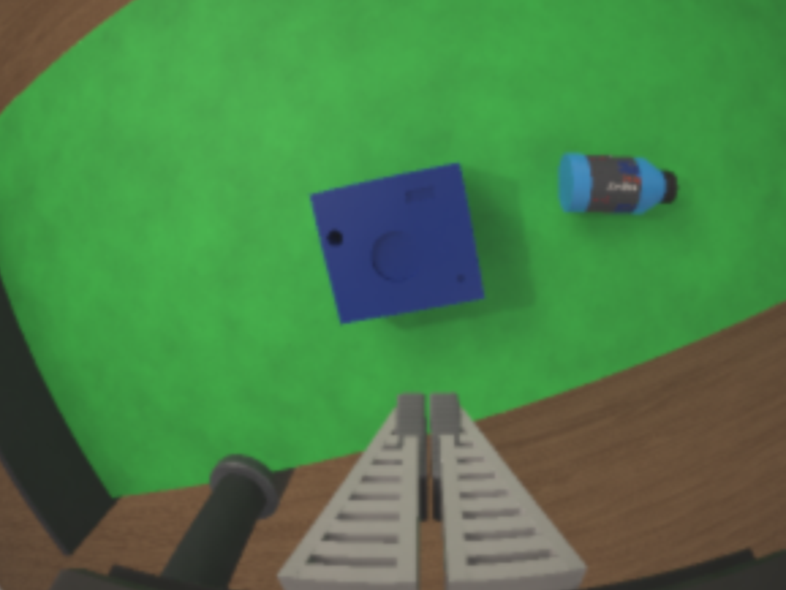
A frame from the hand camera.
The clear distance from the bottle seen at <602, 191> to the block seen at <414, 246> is 8.3 cm.
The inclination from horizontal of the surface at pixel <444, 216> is 0°.
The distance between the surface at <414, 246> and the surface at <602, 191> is 15.8 cm.
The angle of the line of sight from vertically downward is 16°.
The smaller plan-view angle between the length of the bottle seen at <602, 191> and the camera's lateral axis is 2°.
